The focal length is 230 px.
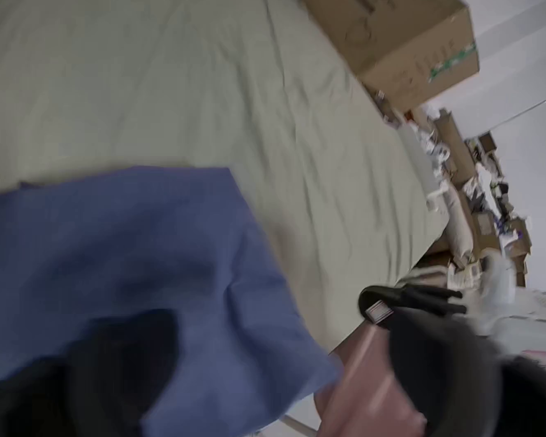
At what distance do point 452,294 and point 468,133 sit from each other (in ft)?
9.03

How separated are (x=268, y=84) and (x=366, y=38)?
61.0cm

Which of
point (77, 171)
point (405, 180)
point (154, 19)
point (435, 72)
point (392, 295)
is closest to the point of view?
point (77, 171)

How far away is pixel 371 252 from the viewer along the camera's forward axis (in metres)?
0.34

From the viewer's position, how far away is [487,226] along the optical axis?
100.4cm

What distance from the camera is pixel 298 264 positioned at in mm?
239

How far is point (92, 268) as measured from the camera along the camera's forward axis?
0.392ft

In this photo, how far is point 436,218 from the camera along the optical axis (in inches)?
27.44

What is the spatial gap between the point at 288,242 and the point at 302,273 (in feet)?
0.12

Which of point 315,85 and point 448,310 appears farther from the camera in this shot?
point 315,85

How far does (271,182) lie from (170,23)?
0.911 feet

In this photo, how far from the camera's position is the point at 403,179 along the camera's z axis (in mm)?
573

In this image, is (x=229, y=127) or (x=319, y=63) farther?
(x=319, y=63)

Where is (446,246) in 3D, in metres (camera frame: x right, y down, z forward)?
(0.928, 0.161, 1.027)

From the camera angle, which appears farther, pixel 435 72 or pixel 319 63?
pixel 435 72

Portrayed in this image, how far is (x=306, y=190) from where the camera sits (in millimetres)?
285

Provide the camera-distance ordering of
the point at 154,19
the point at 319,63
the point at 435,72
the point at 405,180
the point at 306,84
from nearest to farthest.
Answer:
the point at 154,19 < the point at 306,84 < the point at 319,63 < the point at 405,180 < the point at 435,72

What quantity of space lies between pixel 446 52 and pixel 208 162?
93.8 cm

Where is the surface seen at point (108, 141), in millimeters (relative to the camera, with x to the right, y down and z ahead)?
(-136, -62, 155)

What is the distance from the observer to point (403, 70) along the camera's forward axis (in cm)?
64.8

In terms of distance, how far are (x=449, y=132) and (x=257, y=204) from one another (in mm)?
1713

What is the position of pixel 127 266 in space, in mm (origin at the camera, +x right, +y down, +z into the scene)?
(-90, 30, 125)

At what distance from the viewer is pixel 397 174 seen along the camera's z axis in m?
0.55
